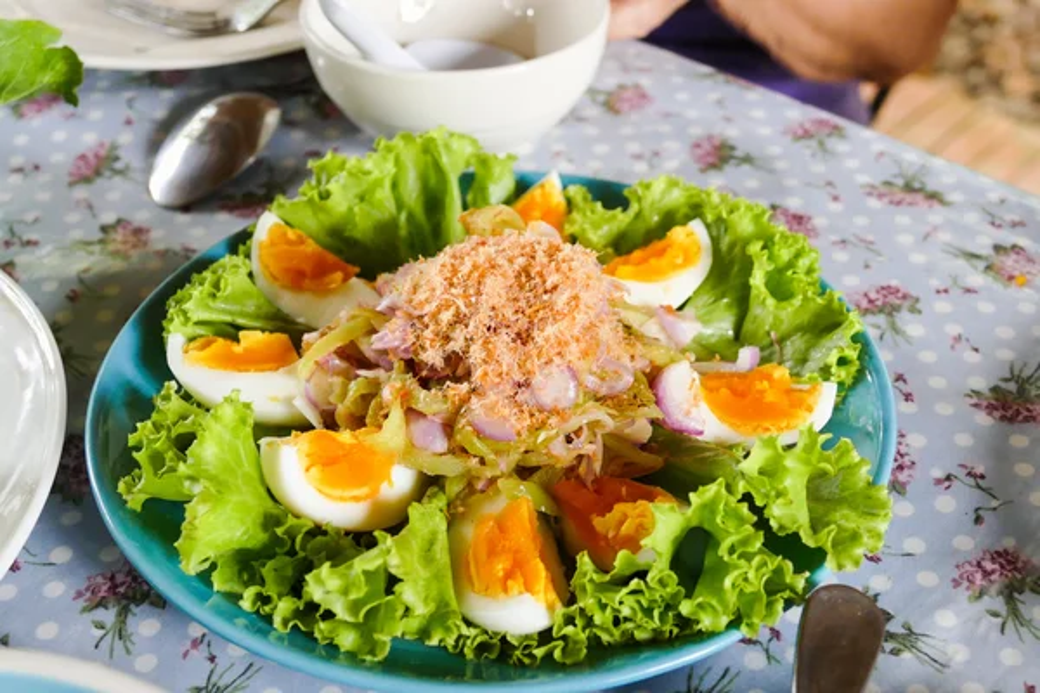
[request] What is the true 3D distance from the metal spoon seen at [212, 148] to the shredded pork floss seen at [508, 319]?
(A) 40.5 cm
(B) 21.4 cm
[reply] B
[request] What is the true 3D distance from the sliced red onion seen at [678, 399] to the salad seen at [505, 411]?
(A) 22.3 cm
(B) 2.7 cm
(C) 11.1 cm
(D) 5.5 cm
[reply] D
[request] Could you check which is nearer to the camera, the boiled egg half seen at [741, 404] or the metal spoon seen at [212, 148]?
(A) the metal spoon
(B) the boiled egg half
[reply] B
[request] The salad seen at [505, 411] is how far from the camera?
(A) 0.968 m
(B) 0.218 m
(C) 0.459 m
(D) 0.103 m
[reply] C
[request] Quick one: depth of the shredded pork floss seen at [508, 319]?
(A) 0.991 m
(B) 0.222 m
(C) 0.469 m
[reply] C
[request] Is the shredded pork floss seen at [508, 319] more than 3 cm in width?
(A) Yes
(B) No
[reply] A
